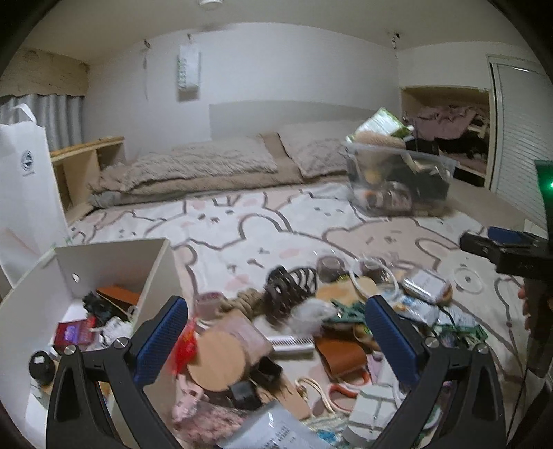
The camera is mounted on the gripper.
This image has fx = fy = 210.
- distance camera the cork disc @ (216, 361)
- 182 millimetres
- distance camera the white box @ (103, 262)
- 260 millimetres
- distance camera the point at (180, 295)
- 295 millimetres
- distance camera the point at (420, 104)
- 1180 millimetres
